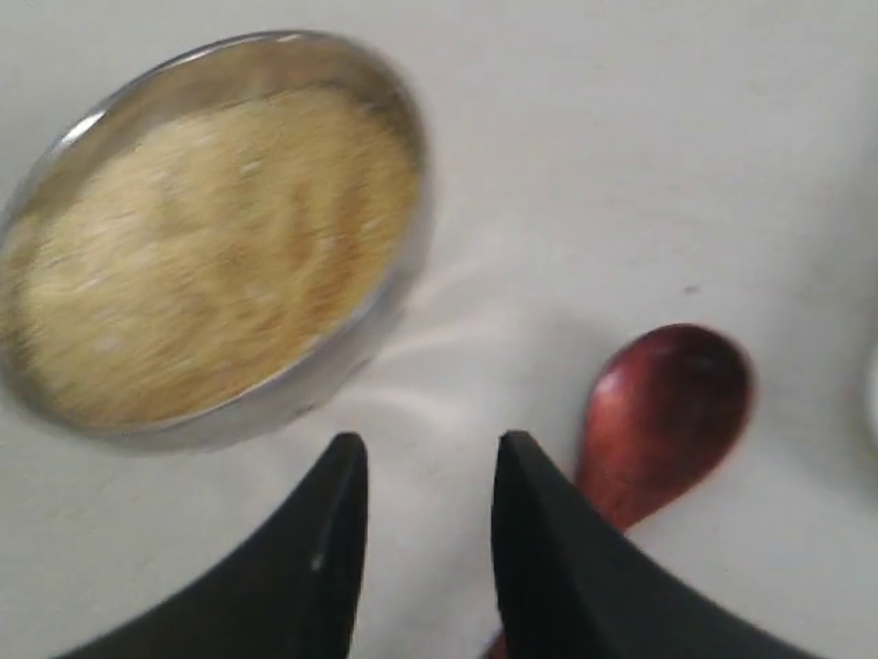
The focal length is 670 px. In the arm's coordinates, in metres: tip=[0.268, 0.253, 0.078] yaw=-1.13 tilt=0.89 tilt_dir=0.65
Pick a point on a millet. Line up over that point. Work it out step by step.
Millet: at (206, 249)
Spot straight below the gripper: (502, 557)
Gap right in the image ≈ -0.091 m
Gap up in the image ≈ 0.095 m
Image right, in the arm's axes = (cos(yaw), sin(yaw)) = (cos(-1.13), sin(-1.13)) = (0.427, -0.904)
Image up, in the arm's axes = (-sin(yaw), cos(yaw)) = (0.904, 0.427)
Move = gap right · image right + gap up · image up = -0.091 · (0.427, -0.904) + 0.095 · (0.904, 0.427) = (0.047, 0.123) m
New position = tip + move = (0.268, 0.253) + (0.047, 0.123) = (0.315, 0.376) m
Length of the move = √(0.047² + 0.123²) = 0.132 m
Lined up before the move (within 0.02 m)? 0.132 ≥ 0.02, so no
